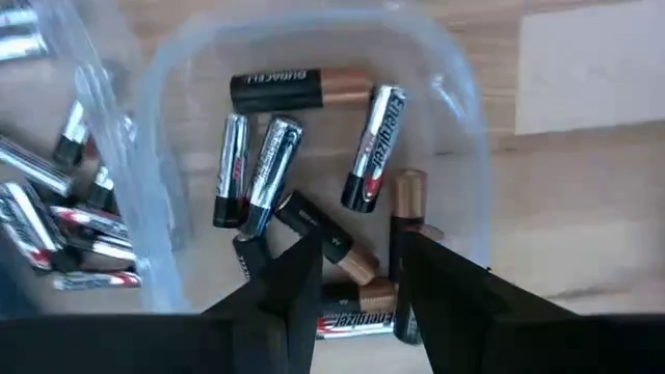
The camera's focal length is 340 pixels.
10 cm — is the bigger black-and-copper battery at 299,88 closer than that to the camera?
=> nope
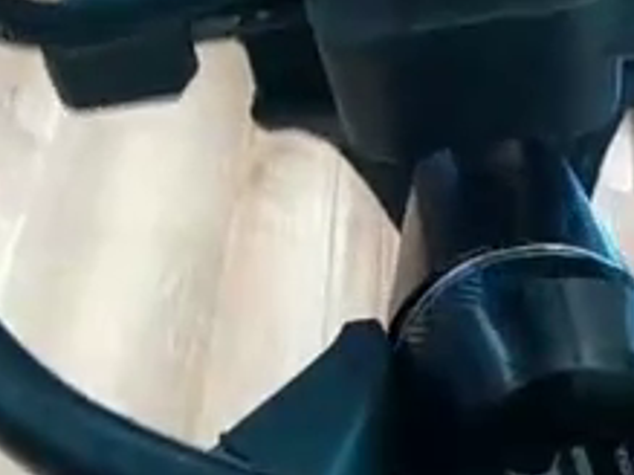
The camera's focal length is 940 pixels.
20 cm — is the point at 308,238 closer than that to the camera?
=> nope
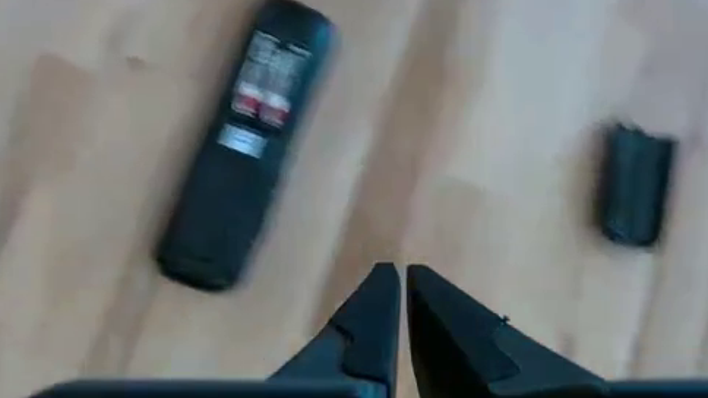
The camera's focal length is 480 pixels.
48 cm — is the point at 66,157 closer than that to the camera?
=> yep
